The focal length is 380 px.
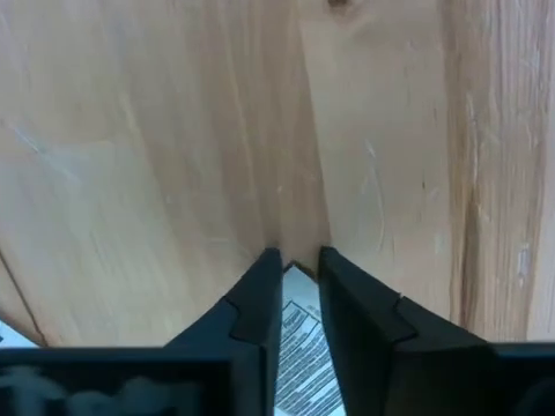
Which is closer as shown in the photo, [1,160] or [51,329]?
[1,160]

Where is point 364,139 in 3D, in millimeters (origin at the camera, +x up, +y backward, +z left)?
(16, -85, -20)

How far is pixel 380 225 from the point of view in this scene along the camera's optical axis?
9.5 cm

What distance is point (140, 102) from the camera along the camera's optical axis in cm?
8.0

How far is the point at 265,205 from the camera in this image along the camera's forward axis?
9.1cm

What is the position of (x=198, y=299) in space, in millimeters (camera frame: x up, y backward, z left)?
(-25, -102, 22)

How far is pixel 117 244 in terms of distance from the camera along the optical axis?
9.4 centimetres

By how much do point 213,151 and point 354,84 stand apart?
1.35 inches

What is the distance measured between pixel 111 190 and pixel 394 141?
0.220ft

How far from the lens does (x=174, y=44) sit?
0.248 ft

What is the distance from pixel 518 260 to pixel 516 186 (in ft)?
0.07

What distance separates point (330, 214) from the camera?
93 mm

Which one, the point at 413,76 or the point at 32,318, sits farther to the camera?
the point at 32,318

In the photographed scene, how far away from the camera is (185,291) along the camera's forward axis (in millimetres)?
101

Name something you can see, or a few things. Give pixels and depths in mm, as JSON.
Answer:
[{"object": "printed white packet", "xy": [303, 340], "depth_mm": 109}]

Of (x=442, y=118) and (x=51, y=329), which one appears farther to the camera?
(x=51, y=329)

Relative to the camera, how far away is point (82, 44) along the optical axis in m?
0.07
